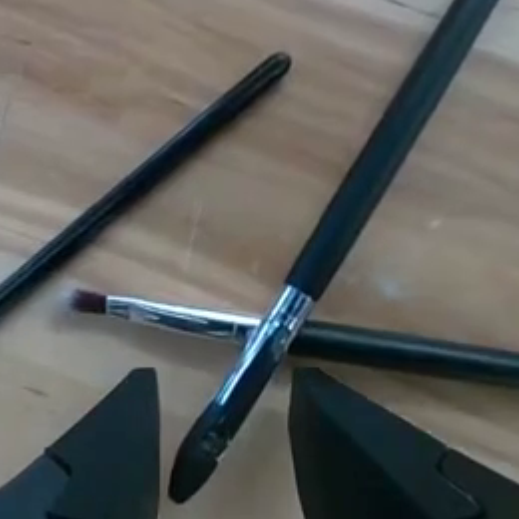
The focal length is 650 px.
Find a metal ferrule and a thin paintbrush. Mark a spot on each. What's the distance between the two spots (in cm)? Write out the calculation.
Metal ferrule: pixel (220, 326), depth ~ 11.1 cm
Thin paintbrush: pixel (428, 80), depth ~ 10.5 cm
Offset across the image ~ 5.2 cm
Depth offset = 11.1 - 10.5 = 0.6 cm
Straight-line distance = sqrt(offset across the image**2 + depth offset**2) = sqrt(5.2**2 + 0.6**2) = 5.2 cm
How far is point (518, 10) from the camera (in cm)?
10.4
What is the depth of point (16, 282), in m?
0.114
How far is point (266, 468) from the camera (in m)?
0.112
